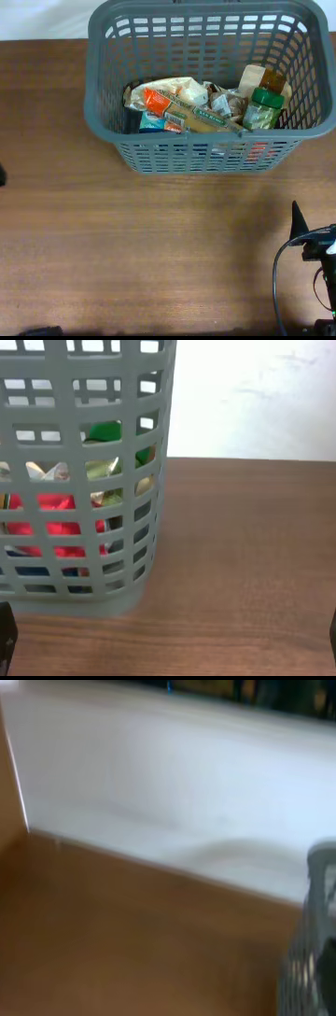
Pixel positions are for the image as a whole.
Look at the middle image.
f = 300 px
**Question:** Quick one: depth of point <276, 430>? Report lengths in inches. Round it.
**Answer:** 23

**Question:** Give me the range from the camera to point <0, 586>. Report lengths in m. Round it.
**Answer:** 0.26

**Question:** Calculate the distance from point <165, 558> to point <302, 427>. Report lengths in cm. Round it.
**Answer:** 40

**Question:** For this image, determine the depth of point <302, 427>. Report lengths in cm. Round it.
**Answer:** 58

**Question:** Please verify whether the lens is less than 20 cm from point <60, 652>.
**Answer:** No

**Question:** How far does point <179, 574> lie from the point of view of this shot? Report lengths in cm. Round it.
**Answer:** 33

